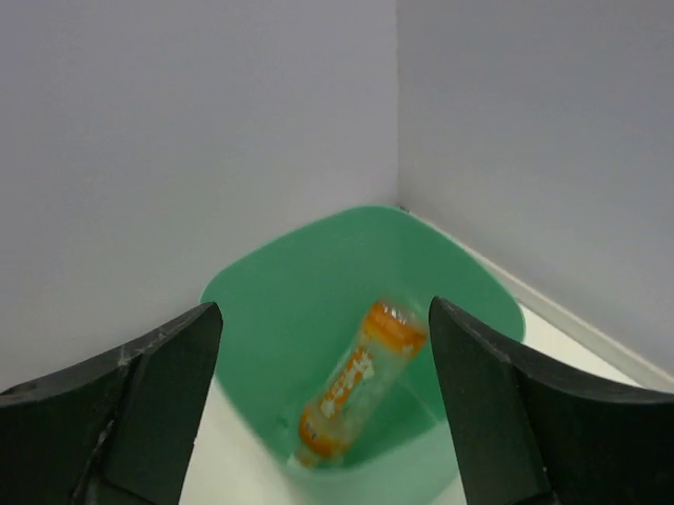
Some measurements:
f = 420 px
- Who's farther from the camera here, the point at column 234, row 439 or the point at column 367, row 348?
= point at column 234, row 439
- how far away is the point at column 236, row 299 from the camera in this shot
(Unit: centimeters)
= 35.4
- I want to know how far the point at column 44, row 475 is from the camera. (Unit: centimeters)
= 6.2
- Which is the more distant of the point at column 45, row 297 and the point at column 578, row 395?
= point at column 45, row 297
